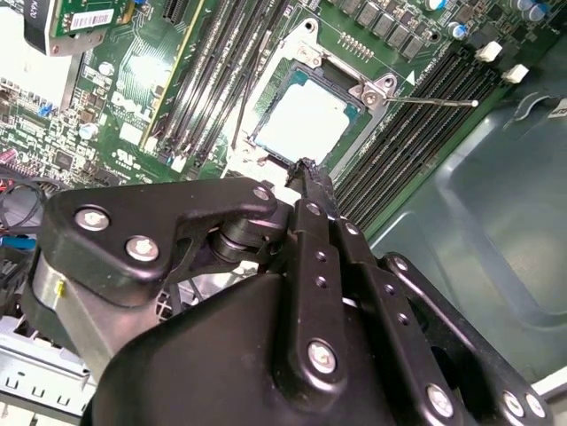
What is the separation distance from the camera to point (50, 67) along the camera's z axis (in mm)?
206

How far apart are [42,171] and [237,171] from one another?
14.6cm

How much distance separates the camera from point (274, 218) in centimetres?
11.8

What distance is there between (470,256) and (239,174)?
0.491 ft

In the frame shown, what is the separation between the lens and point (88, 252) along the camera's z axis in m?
0.07

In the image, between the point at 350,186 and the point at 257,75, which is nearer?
the point at 257,75

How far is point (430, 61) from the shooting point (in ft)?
0.66

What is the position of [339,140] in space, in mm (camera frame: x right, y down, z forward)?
(37, -45, 227)

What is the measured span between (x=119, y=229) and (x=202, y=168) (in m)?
0.18

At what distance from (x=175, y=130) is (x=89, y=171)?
0.08 meters

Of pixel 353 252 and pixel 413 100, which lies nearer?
pixel 353 252

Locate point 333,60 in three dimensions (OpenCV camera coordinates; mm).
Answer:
(29, -85, 200)

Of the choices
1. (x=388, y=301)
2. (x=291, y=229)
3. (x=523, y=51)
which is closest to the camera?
(x=388, y=301)

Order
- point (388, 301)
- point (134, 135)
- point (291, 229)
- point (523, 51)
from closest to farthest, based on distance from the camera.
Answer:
point (388, 301), point (291, 229), point (523, 51), point (134, 135)

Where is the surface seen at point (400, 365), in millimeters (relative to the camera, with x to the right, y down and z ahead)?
(25, 32, 72)

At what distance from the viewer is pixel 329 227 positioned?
13.1 centimetres

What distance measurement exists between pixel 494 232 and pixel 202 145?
0.18 metres

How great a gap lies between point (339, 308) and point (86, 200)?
6.1 cm

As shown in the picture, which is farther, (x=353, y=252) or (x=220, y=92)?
(x=220, y=92)

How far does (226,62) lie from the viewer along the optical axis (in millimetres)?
205

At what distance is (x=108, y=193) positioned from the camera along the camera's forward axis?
81 mm

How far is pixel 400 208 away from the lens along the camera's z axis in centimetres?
25.1

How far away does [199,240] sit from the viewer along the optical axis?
0.343 ft
